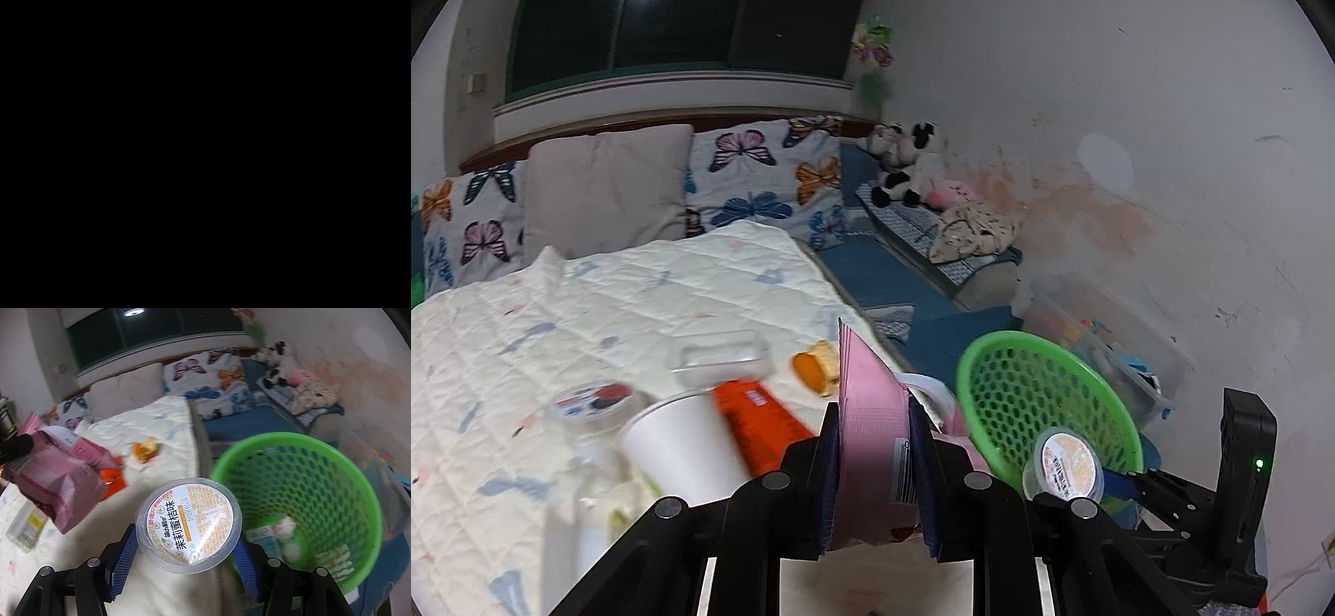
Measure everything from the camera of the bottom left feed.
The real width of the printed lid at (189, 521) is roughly 6.9 cm.
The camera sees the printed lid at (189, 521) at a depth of 11.1 cm.
